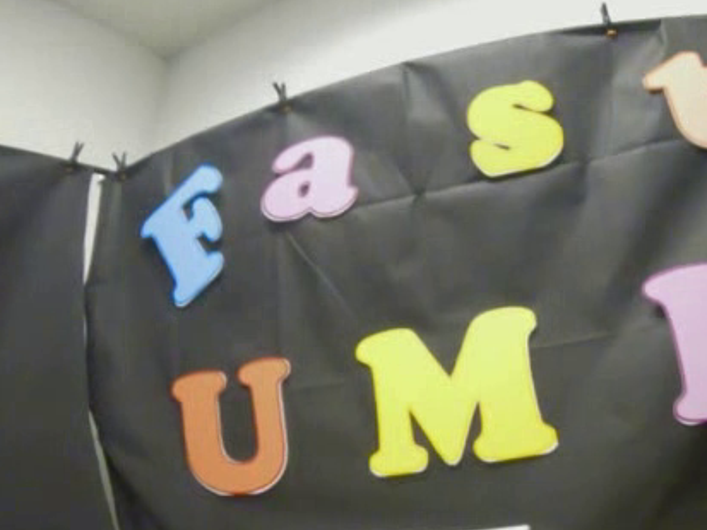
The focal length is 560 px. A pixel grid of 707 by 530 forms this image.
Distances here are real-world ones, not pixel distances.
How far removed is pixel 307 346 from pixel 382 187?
401mm

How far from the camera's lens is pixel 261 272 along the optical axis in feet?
3.93

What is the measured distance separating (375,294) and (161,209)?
0.69 m

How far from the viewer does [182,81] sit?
1.93m

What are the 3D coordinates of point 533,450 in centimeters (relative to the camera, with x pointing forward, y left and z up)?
(84.5, -29.9, -35.7)

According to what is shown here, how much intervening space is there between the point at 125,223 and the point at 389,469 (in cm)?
103.2

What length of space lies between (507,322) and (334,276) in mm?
375

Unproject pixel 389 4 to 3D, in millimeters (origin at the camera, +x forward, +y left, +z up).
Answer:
(1569, -43, 941)

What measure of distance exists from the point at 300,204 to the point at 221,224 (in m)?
0.22

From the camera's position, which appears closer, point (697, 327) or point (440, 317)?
point (697, 327)

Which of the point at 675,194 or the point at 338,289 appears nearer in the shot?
the point at 675,194

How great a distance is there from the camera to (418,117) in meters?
1.18

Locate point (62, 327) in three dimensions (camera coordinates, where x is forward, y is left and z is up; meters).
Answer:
(1.219, 0.731, -0.125)

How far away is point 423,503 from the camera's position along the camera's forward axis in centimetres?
89.5

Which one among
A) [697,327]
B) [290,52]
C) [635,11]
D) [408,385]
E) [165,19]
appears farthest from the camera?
[165,19]

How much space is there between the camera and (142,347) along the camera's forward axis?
1285mm

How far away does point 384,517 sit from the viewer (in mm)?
916

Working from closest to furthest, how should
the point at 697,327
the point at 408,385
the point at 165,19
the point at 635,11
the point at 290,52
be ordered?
the point at 697,327 → the point at 408,385 → the point at 635,11 → the point at 290,52 → the point at 165,19

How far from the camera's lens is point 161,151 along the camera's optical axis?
148.9 cm

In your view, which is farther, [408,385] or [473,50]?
[473,50]

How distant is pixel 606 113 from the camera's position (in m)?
1.02

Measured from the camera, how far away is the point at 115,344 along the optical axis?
132.8cm

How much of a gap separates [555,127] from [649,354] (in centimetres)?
56.4
